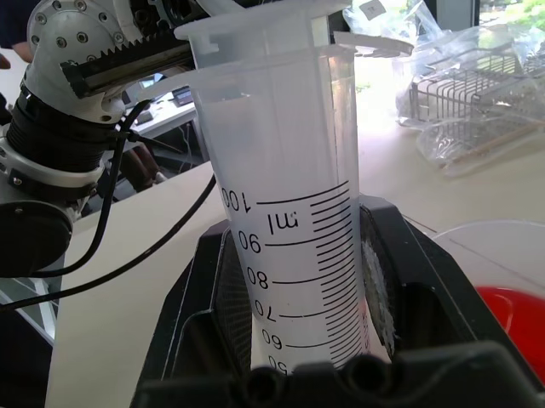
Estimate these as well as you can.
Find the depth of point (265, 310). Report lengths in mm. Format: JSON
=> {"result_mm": 85}
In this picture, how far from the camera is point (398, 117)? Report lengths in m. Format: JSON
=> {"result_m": 0.497}
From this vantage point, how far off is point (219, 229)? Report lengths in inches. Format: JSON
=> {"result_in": 3.3}
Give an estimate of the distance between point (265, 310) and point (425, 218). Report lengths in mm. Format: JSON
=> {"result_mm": 324}
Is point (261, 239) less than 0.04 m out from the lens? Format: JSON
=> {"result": false}
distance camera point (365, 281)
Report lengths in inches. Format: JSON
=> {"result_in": 3.4}
